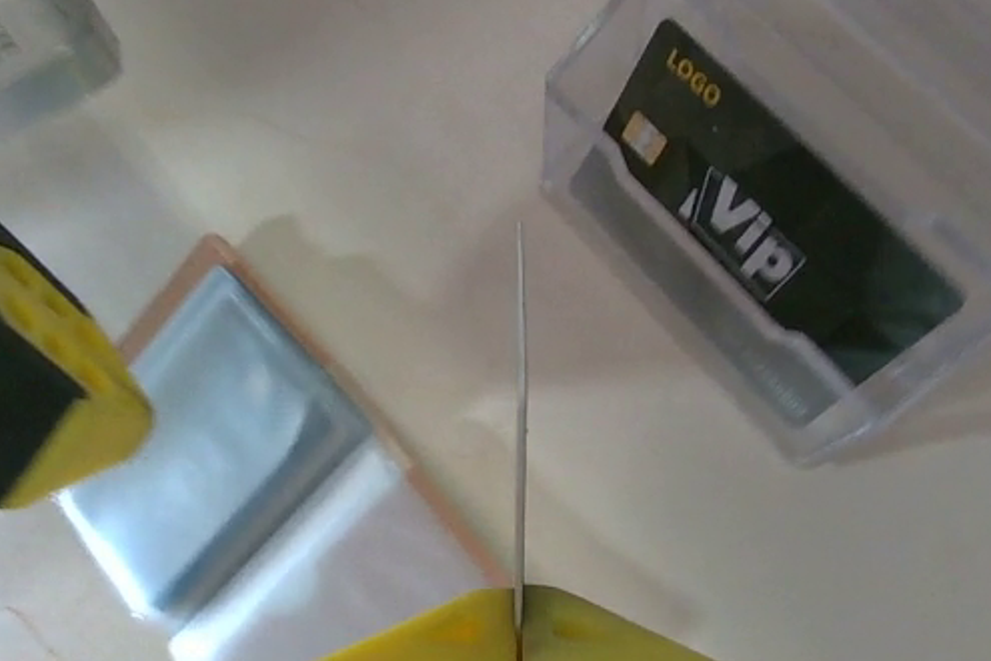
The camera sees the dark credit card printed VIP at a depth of seventeen centimetres.
